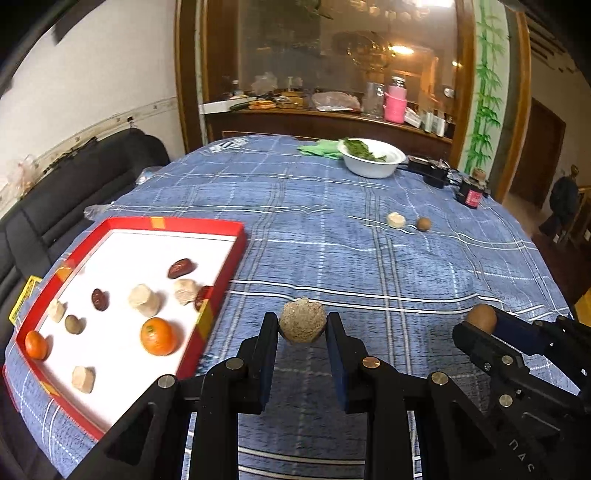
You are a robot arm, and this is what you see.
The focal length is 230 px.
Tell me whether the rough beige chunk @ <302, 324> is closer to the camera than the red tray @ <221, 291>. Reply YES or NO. YES
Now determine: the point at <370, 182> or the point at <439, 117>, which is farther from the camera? point at <439, 117>
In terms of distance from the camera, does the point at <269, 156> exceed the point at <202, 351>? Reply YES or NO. YES
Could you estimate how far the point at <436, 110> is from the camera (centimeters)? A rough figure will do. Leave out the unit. 64
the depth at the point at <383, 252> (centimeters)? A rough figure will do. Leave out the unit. 26
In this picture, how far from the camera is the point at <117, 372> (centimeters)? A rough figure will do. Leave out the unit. 14
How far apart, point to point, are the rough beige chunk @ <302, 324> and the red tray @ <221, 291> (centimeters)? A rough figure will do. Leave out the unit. 12
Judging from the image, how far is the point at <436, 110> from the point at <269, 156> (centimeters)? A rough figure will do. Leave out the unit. 75
